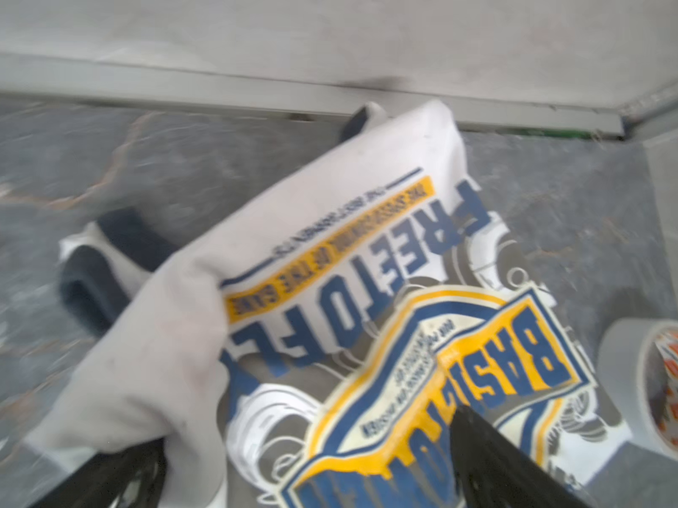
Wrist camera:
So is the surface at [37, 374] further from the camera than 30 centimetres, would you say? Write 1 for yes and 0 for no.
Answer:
0
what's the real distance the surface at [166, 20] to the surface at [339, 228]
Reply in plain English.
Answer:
From the surface at [166, 20] to the surface at [339, 228] it is 13.1 centimetres.
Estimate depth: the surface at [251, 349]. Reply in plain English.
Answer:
The estimated depth of the surface at [251, 349] from the camera is 13.0 centimetres.
